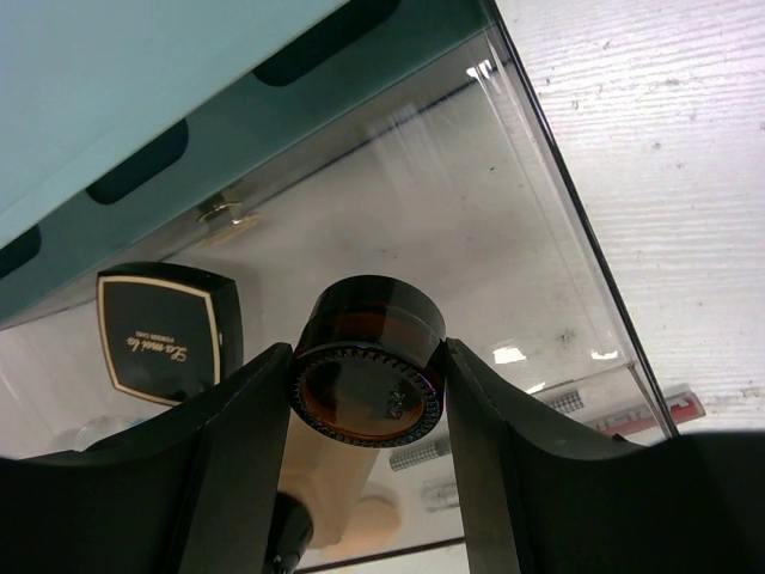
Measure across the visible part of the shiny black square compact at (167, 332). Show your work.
Real span: about 6.7 cm
Opposite edges: (101, 338), (241, 326)
Span in pixels = sqrt((241 - 101)^2 + (338 - 326)^2) = 141 px
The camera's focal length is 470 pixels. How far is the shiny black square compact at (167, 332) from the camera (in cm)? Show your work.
Distance = focal length * real span / span in pixels = 470 * 6.7 / 141 = 22.3 cm
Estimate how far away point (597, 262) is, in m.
0.254
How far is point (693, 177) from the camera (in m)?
0.232
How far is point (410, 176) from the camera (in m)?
0.269
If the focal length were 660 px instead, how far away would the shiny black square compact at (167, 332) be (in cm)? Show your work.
Distance = focal length * real span / span in pixels = 660 * 6.7 / 141 = 31.4 cm
